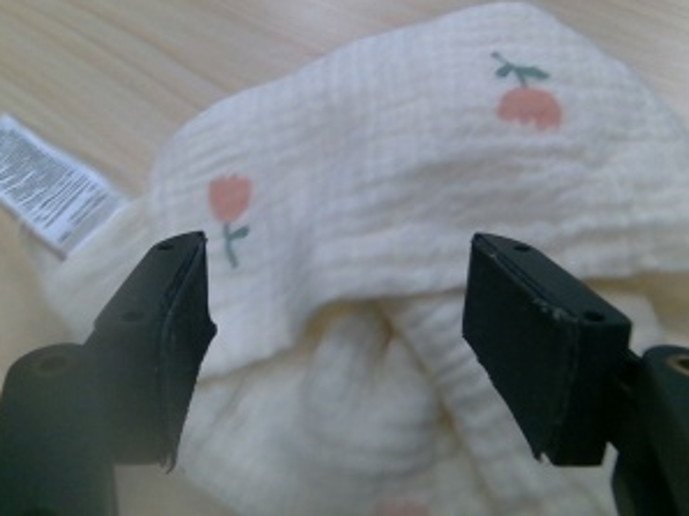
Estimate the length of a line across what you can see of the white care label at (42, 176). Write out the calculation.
True span ≈ 3.2 cm
Edge pixels: (9, 210), (66, 153)
Span in pixels = √((66 − 9)² + (210 − 153)²) = 81 px
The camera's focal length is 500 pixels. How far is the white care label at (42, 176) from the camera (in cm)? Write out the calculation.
Distance = focal length × true span / span in pixels = 500 × 3.2 / 81 = 19.8 cm
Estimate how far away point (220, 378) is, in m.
0.155
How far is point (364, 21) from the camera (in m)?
0.224
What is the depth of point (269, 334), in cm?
15.5
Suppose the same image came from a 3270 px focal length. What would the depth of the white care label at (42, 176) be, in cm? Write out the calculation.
Distance = focal length × true span / span in pixels = 3270 × 3.2 / 81 = 129.2 cm
